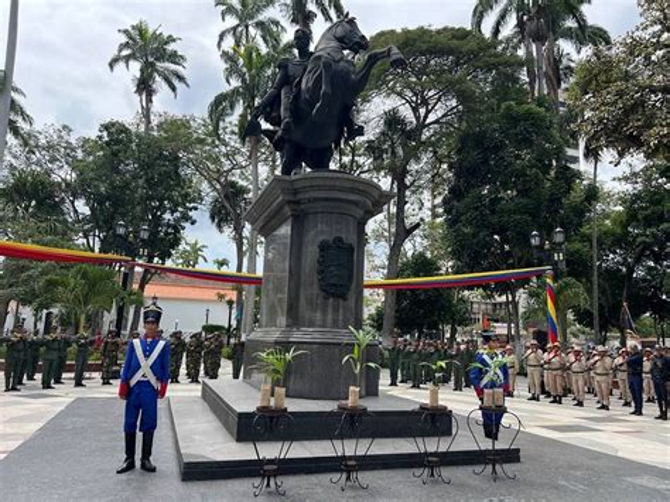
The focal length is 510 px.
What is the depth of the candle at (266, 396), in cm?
606.2
